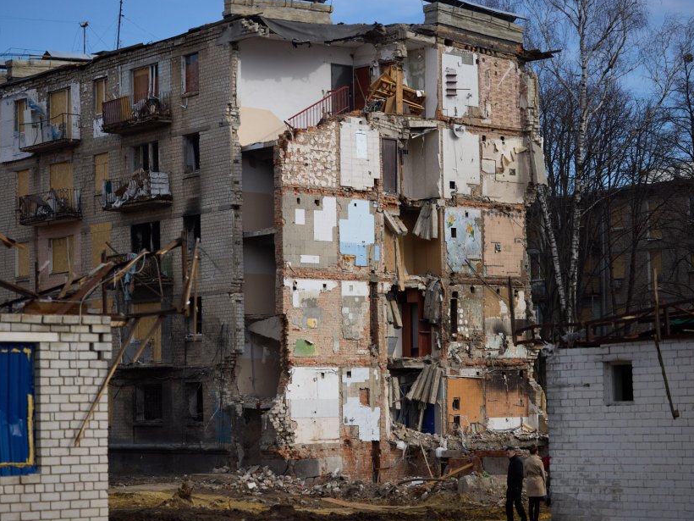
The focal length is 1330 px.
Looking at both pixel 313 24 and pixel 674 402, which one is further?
pixel 313 24

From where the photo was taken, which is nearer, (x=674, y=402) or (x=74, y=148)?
(x=674, y=402)

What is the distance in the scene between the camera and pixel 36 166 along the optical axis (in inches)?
1814

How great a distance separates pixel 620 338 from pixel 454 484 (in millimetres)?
15110

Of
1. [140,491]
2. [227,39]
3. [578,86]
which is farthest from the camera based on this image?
[578,86]

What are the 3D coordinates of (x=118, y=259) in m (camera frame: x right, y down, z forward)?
(-3.17, -0.01, 18.38)

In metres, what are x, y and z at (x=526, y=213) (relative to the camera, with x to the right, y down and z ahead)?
(6.56, -1.73, 48.58)

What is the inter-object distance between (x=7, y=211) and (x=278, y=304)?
14.0 metres

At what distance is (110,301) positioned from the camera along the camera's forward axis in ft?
144

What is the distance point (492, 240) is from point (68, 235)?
46.5ft

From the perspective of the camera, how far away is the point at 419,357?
41.1 m

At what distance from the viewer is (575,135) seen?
4693cm

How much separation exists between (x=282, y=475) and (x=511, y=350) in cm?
1009

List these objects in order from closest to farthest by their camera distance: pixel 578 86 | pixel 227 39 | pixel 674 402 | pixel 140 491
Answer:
pixel 674 402 → pixel 140 491 → pixel 227 39 → pixel 578 86

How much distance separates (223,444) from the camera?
38567mm

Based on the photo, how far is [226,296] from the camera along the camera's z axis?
3896 cm

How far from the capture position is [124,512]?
26.6 metres

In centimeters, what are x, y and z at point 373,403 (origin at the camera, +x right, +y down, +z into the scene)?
(80, 427, 3971)

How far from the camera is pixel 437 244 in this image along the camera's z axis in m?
41.9

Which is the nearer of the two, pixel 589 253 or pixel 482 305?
pixel 482 305

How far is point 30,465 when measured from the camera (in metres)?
16.8

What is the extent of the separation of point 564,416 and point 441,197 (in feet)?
70.8

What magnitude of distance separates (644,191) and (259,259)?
65.3ft
